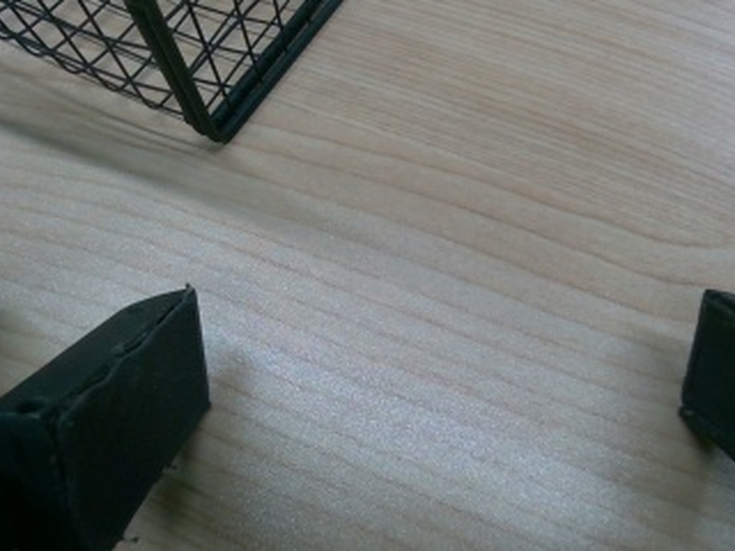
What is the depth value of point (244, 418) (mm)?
About 97 millimetres
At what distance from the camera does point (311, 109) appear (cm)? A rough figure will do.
About 13 centimetres
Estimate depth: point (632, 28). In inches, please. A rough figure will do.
About 5 inches
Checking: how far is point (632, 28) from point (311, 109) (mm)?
About 96 millimetres
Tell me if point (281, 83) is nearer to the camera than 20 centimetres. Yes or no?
Yes
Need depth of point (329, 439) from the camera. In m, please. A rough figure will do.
About 0.09 metres
